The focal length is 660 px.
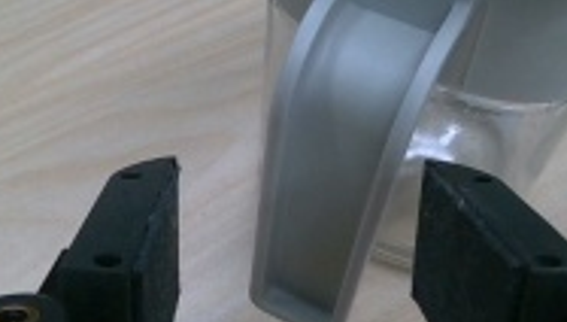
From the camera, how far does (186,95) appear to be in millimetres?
218

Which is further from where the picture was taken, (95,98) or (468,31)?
(95,98)

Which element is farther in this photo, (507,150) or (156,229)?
(507,150)

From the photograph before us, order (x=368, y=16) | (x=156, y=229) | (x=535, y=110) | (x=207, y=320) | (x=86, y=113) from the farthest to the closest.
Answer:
(x=86, y=113) > (x=207, y=320) > (x=535, y=110) > (x=368, y=16) > (x=156, y=229)

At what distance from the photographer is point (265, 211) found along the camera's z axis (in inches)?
4.66

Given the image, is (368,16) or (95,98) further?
(95,98)

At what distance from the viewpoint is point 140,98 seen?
0.707 ft

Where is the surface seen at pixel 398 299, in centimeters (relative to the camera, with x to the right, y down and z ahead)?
(3.1, 3.7, 17.4)

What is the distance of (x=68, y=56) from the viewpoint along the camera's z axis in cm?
22.7

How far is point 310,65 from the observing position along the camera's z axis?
0.340ft

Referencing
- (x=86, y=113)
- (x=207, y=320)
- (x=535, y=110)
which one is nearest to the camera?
(x=535, y=110)

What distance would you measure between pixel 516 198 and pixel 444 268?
15mm

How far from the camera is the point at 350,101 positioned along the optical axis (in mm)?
104

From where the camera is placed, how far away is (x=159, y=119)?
210mm

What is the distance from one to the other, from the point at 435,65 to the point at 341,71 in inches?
0.56

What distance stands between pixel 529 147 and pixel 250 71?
0.108 metres

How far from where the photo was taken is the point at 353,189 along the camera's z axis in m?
0.109

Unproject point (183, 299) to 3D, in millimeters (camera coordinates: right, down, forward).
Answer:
(-26, 36, 170)

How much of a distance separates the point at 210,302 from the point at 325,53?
3.46 inches

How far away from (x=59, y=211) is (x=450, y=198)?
0.124m

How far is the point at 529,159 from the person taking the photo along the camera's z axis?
149 mm

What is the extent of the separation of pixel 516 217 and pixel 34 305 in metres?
0.064

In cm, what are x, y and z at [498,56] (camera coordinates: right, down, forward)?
(3.8, -1.8, 12.0)
